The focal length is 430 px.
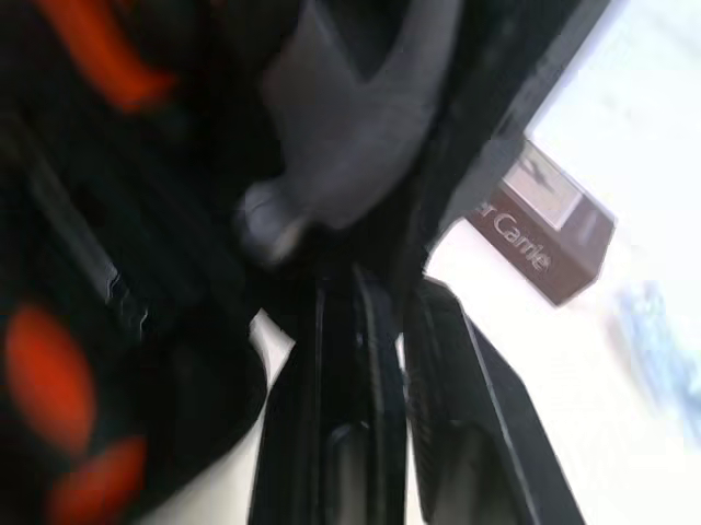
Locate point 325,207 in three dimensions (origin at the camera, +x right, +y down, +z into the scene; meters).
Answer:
(-0.005, -0.011, 0.087)

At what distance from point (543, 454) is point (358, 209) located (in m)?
0.05

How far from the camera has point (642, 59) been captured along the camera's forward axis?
1.491ft

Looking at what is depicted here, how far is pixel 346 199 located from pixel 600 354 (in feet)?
1.00

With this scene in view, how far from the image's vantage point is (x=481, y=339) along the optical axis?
0.07m

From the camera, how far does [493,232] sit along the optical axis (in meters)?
0.34

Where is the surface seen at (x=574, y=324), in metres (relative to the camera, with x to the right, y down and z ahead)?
(0.171, 0.047, 0.326)

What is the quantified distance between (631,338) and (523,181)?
0.15 metres

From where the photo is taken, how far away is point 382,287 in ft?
0.26

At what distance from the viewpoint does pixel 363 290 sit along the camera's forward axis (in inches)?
2.96

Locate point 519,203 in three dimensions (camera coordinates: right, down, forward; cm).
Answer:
(12.8, -4.5, 32.5)

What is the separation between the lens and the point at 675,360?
0.31 meters

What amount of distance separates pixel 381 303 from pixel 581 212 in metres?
0.37

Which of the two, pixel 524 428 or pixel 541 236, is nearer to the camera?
pixel 524 428

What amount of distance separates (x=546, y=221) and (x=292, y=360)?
30.9cm

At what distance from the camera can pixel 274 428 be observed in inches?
2.37

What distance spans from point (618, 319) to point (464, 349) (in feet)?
1.17

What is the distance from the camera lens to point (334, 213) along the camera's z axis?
86 millimetres

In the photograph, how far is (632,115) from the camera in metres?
0.47
